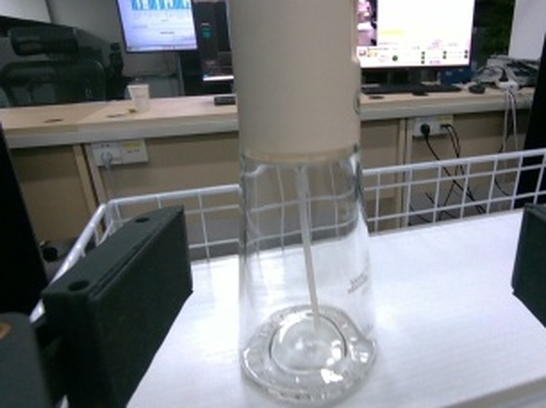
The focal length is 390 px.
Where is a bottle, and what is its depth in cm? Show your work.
Pixel: (306, 305)
Opposite edges: (241, 193), (360, 189)
Size in pixels = √((360 − 241)² + (193 − 189)²) = 119 px
Physical size ≈ 4.4 cm
Depth = focal length × physical size / size in pixels = 390 × 4.4 / 119 = 14.4 cm
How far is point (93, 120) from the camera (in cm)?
132.7
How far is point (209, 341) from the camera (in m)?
0.194
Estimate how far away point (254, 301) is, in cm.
15.2
